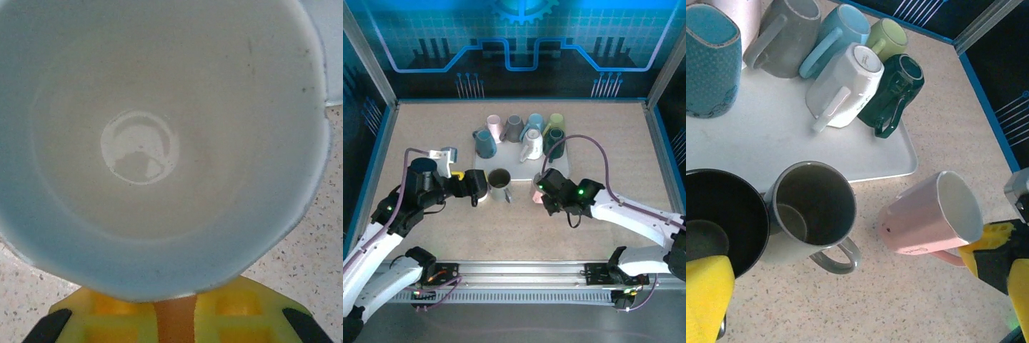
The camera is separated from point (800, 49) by 0.38 metres.
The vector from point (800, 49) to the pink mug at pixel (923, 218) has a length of 0.28 metres.
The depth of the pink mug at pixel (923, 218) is 0.29 metres.
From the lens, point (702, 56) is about 0.27 metres away.
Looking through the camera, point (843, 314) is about 0.33 metres away.
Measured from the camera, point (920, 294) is 0.40 metres away.
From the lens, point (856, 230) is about 0.39 metres away.
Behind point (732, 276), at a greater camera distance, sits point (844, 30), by 0.30 metres.
